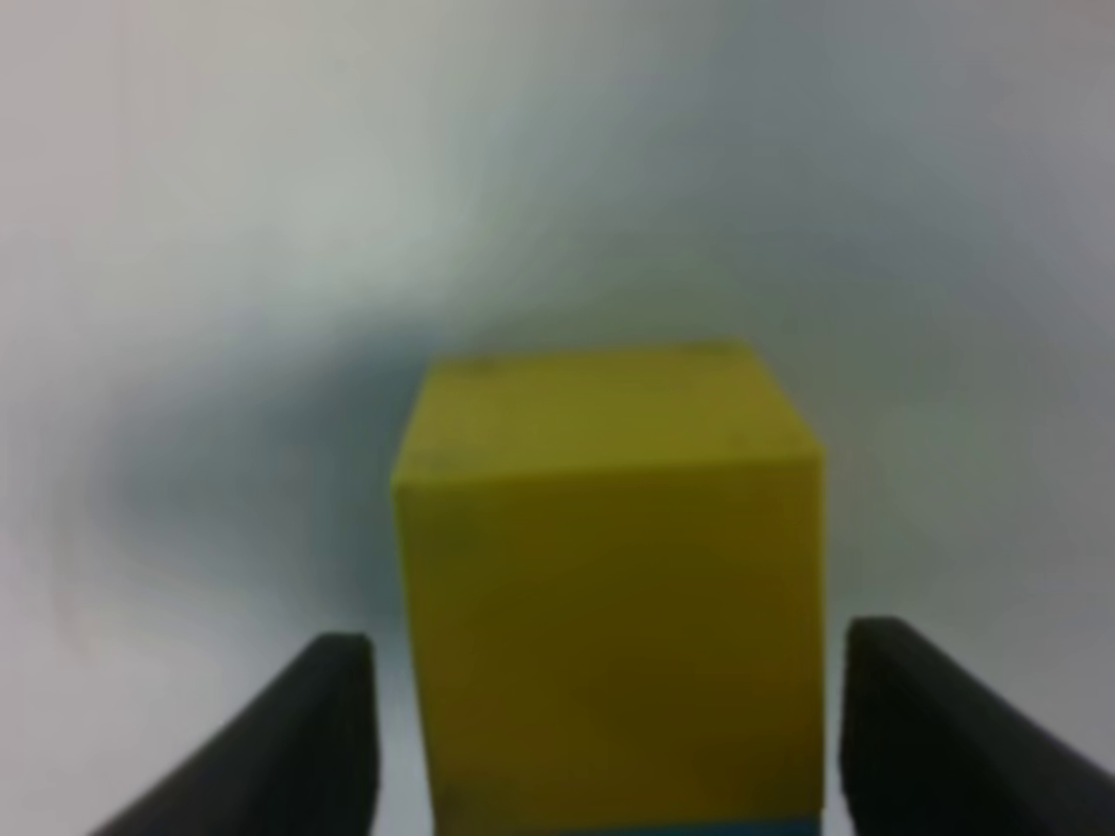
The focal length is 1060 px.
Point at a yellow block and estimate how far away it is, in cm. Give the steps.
Pixel: (608, 558)
Edges: (405, 589), (824, 589)
Size in the image = 824 - 405 = 419 px
Real size ≈ 4.0 cm
Distance = focal length · real size / size in the image = 1060 · 4.0 / 419 = 10.1 cm
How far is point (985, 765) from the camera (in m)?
0.086
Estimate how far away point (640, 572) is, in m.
0.100
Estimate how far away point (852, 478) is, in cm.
13.9
